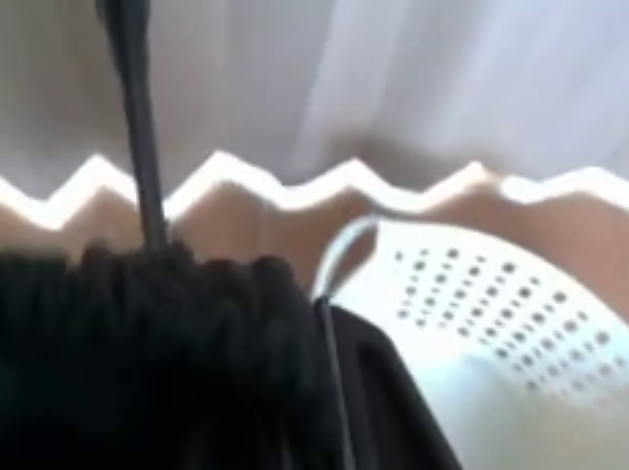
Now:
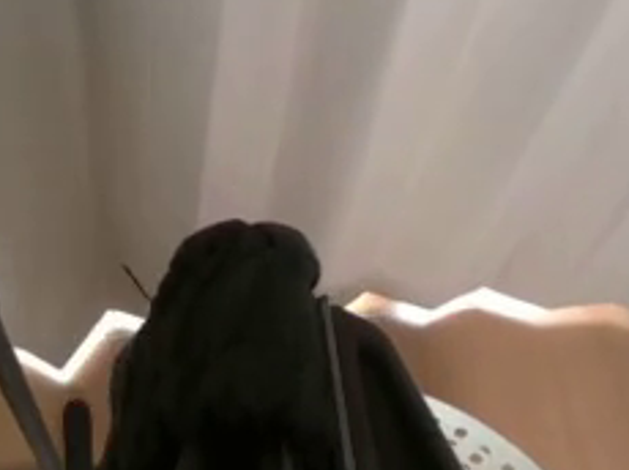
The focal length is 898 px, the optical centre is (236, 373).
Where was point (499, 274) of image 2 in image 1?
[611, 155]
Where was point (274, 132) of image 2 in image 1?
out of view
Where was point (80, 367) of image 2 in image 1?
[187, 208]
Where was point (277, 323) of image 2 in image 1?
on the gripper
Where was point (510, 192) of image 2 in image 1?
out of view
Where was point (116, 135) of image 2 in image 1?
out of view
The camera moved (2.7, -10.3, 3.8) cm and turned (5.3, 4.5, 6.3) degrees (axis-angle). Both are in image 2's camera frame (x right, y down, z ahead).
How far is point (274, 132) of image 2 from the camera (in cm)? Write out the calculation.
Same point in image 1: out of view, so can't triangulate
Depth by eye ≈ 92.5 cm
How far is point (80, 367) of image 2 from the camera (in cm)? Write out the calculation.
Same point in image 1: (187, 208)
Lens distortion: small
Corrected for the turn = (187, 208) rotated by (-5.3, -4.5, -6.3) degrees = (104, 302)
Shift in y = 302 - 367 = -65 px
Pixels from centre = 302 - 373 = -71 px
Depth = (focal length · move down - pixels from centre · move ahead) / shift = (898 · (-10.3) - (-71) · 3.8) / (-65) = (-9249.4 - (-269.8)) / (-65) = -8979.6 / (-65) = 138.1 cm
